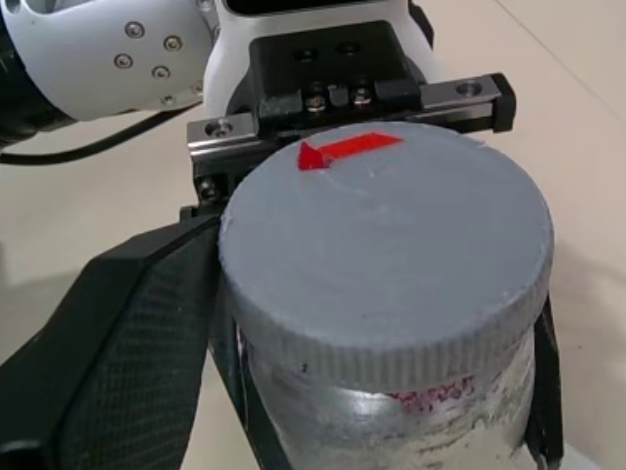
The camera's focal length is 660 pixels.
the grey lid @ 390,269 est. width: 4.7 centimetres
